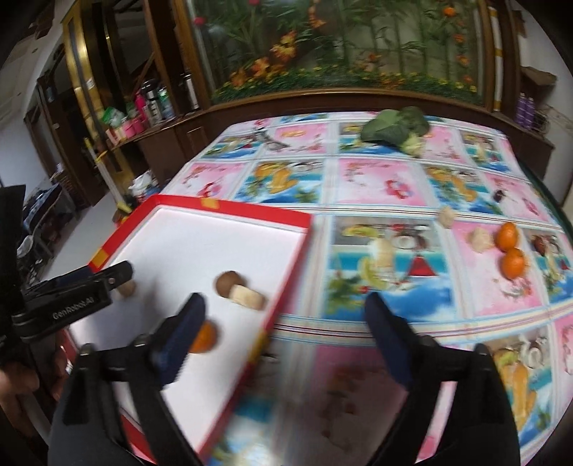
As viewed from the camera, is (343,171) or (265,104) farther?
(265,104)

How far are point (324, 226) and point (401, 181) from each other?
0.465 ft

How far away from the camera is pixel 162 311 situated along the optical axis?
17.9 centimetres

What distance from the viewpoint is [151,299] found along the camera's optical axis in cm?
18.9

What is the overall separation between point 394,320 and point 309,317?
0.09 m

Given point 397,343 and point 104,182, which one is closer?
point 397,343

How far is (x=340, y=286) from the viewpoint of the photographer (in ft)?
0.59

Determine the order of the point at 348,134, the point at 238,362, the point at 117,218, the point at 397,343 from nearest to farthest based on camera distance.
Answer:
the point at 397,343
the point at 238,362
the point at 348,134
the point at 117,218

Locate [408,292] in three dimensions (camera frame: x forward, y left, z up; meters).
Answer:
(0.162, -0.105, -0.047)

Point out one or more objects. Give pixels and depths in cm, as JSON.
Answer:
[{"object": "red-rimmed white tray", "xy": [250, 212], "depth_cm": 24.1}, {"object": "orange", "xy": [206, 337], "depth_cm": 14.2}, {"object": "leafy green vegetable", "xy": [394, 125], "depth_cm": 31.2}, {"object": "brown-capped mushroom", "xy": [236, 286], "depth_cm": 17.0}, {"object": "patterned tablecloth", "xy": [376, 179], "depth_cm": 28.0}]

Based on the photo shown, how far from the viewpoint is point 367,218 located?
231 mm

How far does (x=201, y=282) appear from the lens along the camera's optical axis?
19.9cm

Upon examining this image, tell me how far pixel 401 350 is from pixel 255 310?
12.7 centimetres

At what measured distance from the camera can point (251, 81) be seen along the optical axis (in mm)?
1014

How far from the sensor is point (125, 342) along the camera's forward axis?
0.15m

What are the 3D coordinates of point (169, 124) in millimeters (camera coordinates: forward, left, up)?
(1135, 727, 711)

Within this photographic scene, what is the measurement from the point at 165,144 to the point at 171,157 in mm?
105

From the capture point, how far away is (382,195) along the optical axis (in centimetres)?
25.5
